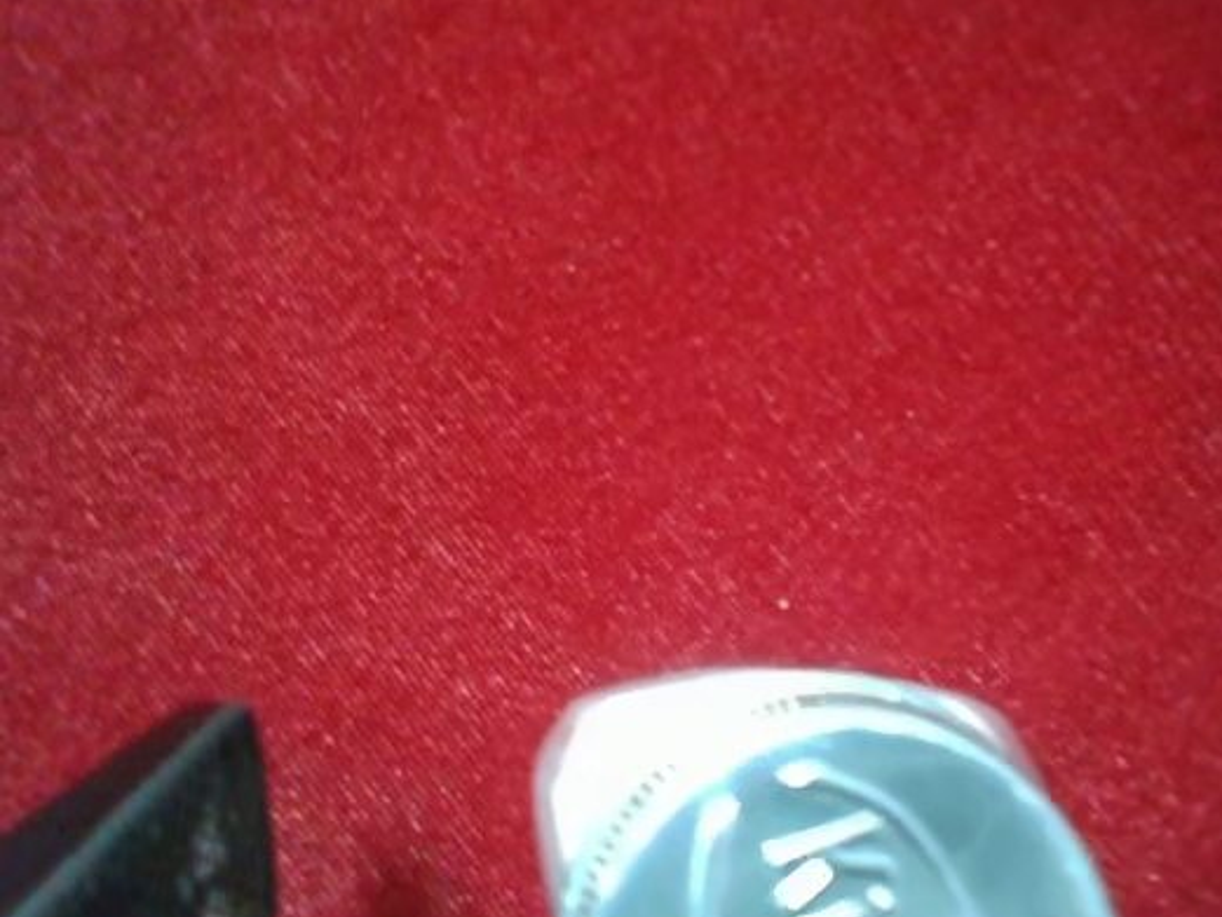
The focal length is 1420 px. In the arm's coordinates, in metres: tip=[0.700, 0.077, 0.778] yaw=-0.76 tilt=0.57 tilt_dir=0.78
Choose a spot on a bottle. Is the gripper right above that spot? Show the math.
Bottle: at (810, 836)
Going straight down, the gripper lands at: (785, 786)
Error right in the image ≈ -0.001 m
Error up in the image ≈ 0.000 m
Image right, in the arm's axes = (cos(yaw), sin(yaw)) = (cos(-0.76), sin(-0.76)) = (0.725, -0.689)
Image up, in the arm's axes = (-sin(yaw), cos(yaw)) = (0.689, 0.725)
Move = error right × image right + error up × image up = -0.001 × (0.725, -0.689) + 0.000 × (0.689, 0.725) = (-0.001, 0.001) m
New position = tip + move = (0.700, 0.077) + (-0.001, 0.001) = (0.699, 0.078) m
Distance to move = √((-0.001)² + 0.001²) = 0.001 m
Lined up (within 0.02 m)? 0.001 < 0.02, so yes
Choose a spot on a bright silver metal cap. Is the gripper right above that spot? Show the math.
Bright silver metal cap: at (869, 897)
Going straight down, the gripper lands at: (785, 786)
Error right in the image ≈ 0.001 m
Error up in the image ≈ -0.003 m
Image right, in the arm's axes = (cos(yaw), sin(yaw)) = (cos(-0.76), sin(-0.76)) = (0.725, -0.689)
Image up, in the arm's axes = (-sin(yaw), cos(yaw)) = (0.689, 0.725)
Move = error right × image right + error up × image up = 0.001 × (0.725, -0.689) + (-0.003) × (0.689, 0.725) = (-0.001, -0.003) m
New position = tip + move = (0.700, 0.077) + (-0.001, -0.003) = (0.699, 0.074) m
Distance to move = √((-0.001)² + (-0.003)²) = 0.003 m
Lined up (within 0.02 m)? 0.003 < 0.02, so yes
